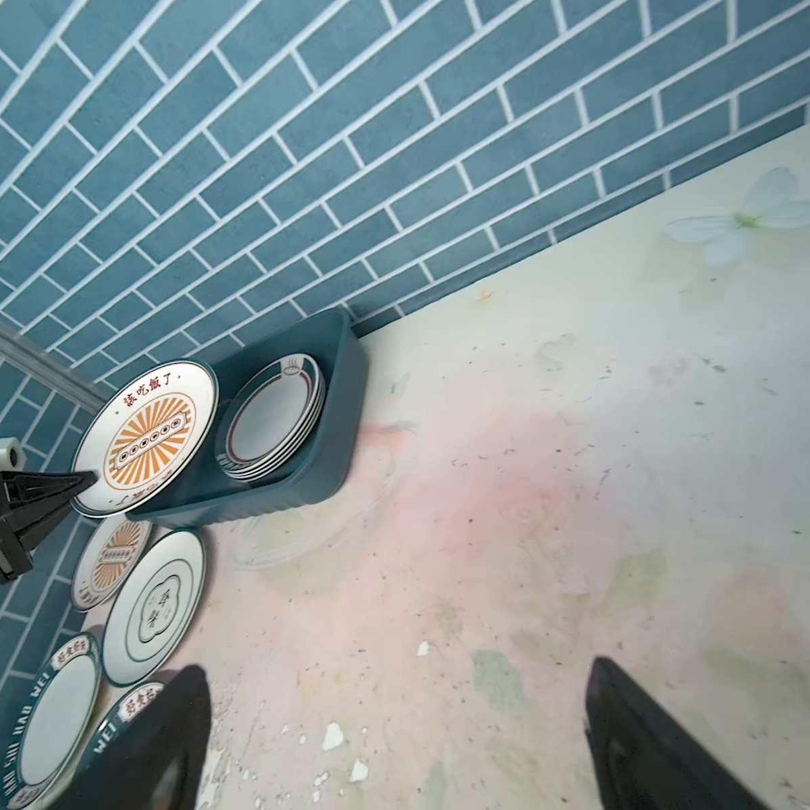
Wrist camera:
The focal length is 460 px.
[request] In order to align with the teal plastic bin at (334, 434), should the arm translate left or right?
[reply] Left
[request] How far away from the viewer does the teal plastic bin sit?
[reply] Approx. 50.0 cm
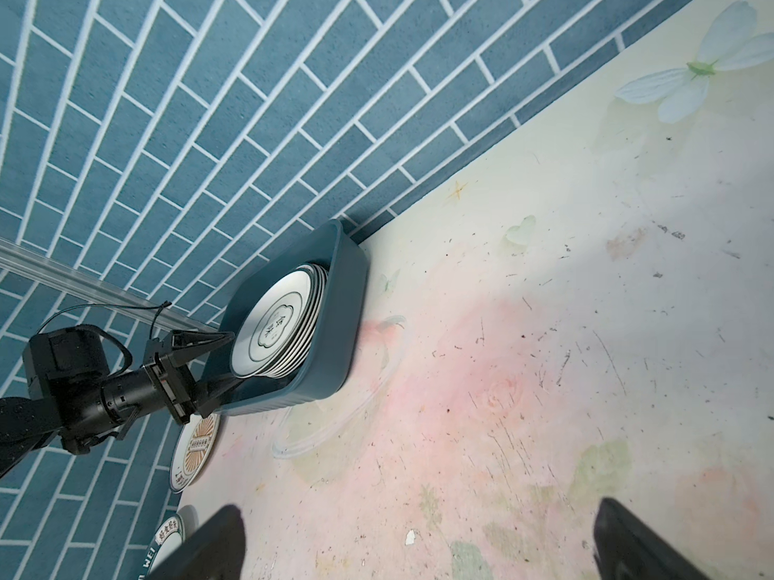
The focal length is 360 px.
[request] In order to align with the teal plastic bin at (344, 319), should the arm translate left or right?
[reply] Left
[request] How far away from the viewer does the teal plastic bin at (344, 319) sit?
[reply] Approx. 46.7 cm
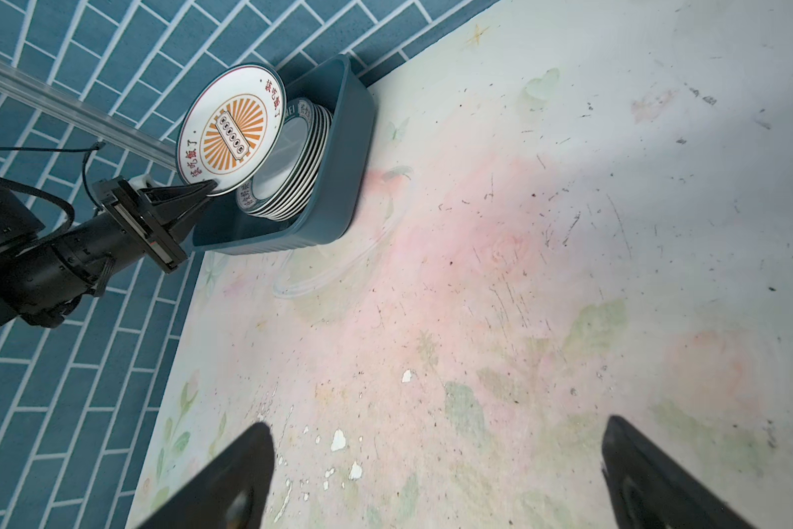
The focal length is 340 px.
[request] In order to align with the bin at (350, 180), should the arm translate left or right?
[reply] Left
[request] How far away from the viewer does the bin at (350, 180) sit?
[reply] Approx. 42.4 cm
